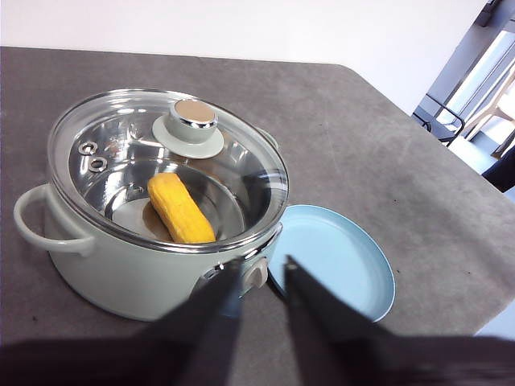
Operator: How far ahead of the fingertips is the lid at (x=121, y=137), measured along the gripper's pointing direction?
1: 0.27 meters
2: 0.13 meters
Robot: 1
Operator: How far past the fingertips, in the pointing direction, is the yellow corn?
1: 0.65 meters
2: 1.04 meters
3: 0.25 meters
4: 0.40 meters
Robot: 3
Operator: Distance between end-effector fingertips and the plate at (x=326, y=243)?
1: 0.62 meters
2: 0.88 meters
3: 0.43 meters
Robot: 3
Operator: How far do I need to slide sideways to line up with the lid at (x=121, y=137)?
1: 0.15 meters right
2: 0.15 meters left
Robot: 2
Operator: Does the yellow corn appear on the right-hand side relative to the gripper?
1: Yes
2: No
Robot: 2
